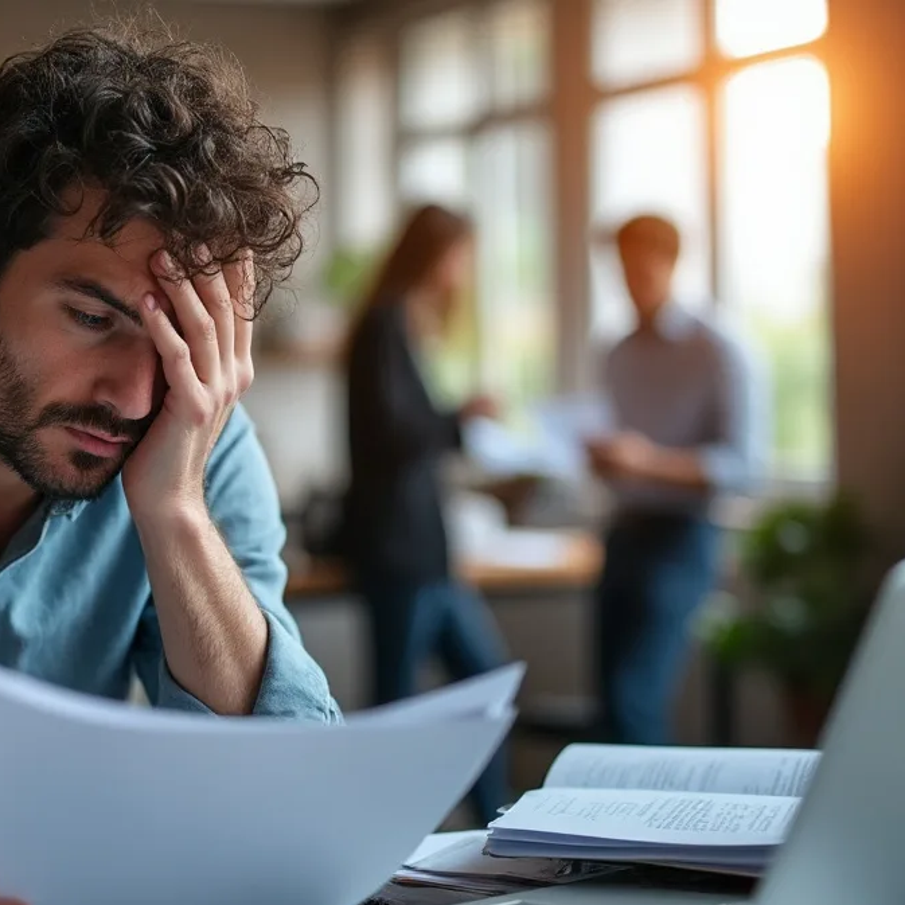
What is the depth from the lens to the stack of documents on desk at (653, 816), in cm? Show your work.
Edge pixels: (488, 824), (787, 832)
Physical size parallel to the image plane ≈ 19.1 cm
Apparent size = √((787 - 488)² + (832 - 824)²) = 299 px
Focal length ≈ 1700 px
Distance = focal length × physical size / apparent size = 1700 × 19.1 / 299 = 108.6 cm
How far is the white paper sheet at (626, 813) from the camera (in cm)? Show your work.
Edge pixels: (494, 820), (788, 826)
Physical size parallel to the image plane ≈ 18.3 cm
Apparent size = √((788 - 494)² + (826 - 820)²) = 294 px
Distance = focal length × physical size / apparent size = 1700 × 18.3 / 294 = 105.8 cm
